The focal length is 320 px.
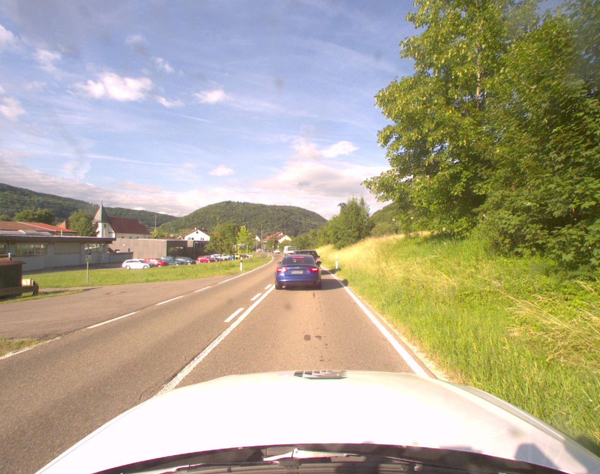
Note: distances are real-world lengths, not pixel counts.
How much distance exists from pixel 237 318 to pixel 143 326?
191 cm

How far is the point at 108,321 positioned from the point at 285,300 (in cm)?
457

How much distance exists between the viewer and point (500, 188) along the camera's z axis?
9369 millimetres

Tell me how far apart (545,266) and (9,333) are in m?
12.2

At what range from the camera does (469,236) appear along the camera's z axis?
44.6 ft

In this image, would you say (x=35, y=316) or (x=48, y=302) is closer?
(x=35, y=316)

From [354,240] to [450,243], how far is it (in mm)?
32118

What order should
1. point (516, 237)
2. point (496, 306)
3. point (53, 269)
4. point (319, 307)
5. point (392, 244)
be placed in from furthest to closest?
1. point (53, 269)
2. point (392, 244)
3. point (516, 237)
4. point (319, 307)
5. point (496, 306)

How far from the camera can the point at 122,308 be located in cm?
903

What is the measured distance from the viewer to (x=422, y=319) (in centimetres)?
554

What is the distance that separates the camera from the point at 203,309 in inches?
337

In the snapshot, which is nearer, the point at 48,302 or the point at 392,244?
the point at 48,302

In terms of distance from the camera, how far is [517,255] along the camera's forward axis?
31.6 ft

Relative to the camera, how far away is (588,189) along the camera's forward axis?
5.88 metres

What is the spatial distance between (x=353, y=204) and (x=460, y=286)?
3832 centimetres

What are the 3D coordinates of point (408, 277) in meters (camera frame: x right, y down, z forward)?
(3.81, 1.41, 10.93)

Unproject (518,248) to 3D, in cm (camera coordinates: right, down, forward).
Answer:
(657, 34, 924)

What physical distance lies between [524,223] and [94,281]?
31.1 meters

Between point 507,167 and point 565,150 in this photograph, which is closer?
point 565,150

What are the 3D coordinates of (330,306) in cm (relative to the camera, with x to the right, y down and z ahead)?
(87, 187, 865)

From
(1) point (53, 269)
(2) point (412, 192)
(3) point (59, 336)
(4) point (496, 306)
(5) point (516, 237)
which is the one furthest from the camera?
(1) point (53, 269)

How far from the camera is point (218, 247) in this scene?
47920 millimetres

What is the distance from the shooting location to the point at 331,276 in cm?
1863
